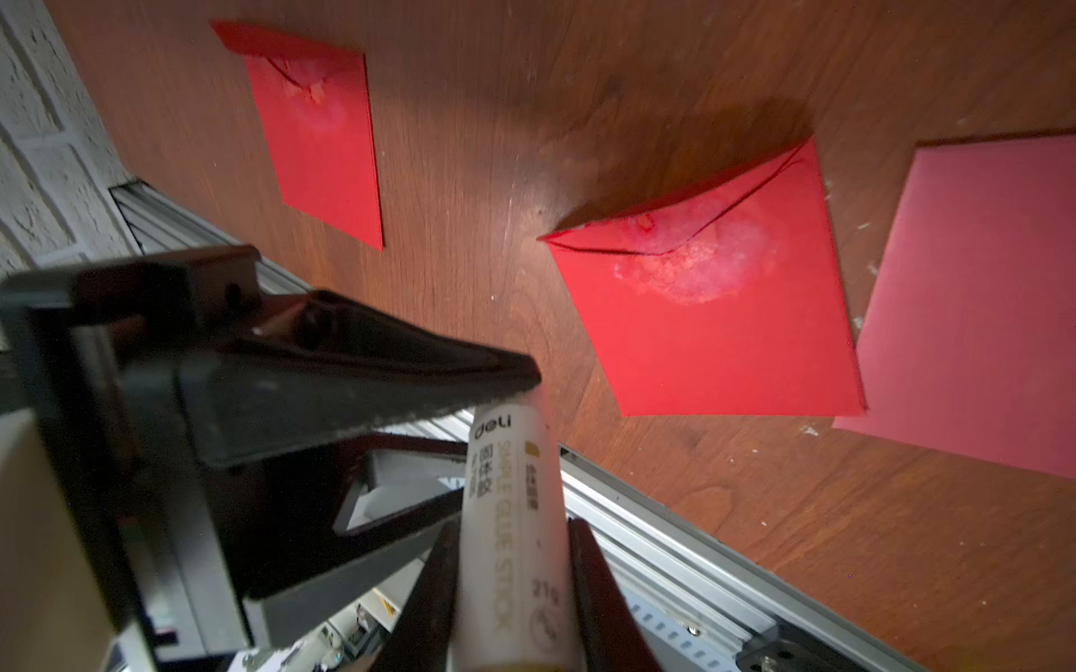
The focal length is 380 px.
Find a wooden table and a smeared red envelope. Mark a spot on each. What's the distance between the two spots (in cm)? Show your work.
Wooden table: at (524, 87), depth ≈ 16.2 cm
Smeared red envelope: at (715, 325), depth ≈ 17.5 cm
Gap across the image ≈ 13.0 cm
Depth gap = 17.5 − 16.2 = 1.3 cm
Straight-line distance = √(gap across the image² + depth gap²) = √(13.0² + 1.3²) = 13.1 cm
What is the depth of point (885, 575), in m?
0.20
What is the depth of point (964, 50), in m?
0.10
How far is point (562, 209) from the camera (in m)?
0.18
